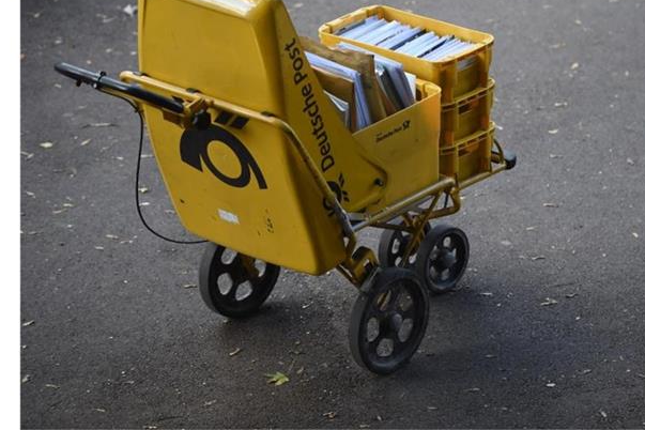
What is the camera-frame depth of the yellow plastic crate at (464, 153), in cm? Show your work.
Edges: (440, 172), (493, 144)
Actual size across the view ≈ 29.9 cm
Size in pixels = √((493 - 440)² + (172 - 144)²) = 60 px
Focal length ≈ 1240 px
Depth = focal length × actual size / size in pixels = 1240 × 29.9 / 60 = 617.9 cm
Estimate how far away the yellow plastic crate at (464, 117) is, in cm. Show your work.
Edges: (493, 79), (442, 147)
Actual size across the view ≈ 41.2 cm
Size in pixels = √((493 - 442)² + (147 - 79)²) = 85 px
Depth = focal length × actual size / size in pixels = 1240 × 41.2 / 85 = 601.0 cm
